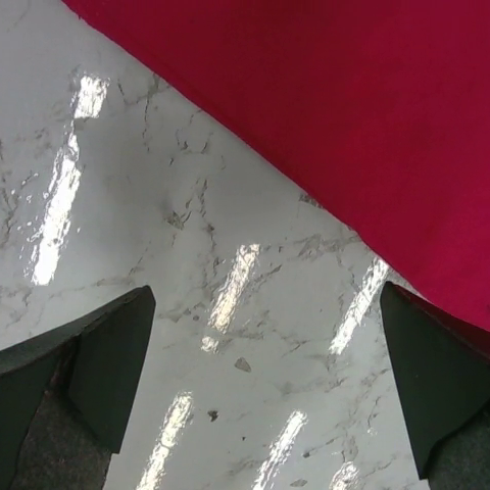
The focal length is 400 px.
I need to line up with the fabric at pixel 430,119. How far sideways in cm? right by 7.3
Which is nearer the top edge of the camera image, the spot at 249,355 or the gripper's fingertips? the gripper's fingertips
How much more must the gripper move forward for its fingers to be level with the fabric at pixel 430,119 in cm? 7.4
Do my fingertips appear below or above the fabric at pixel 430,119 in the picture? below
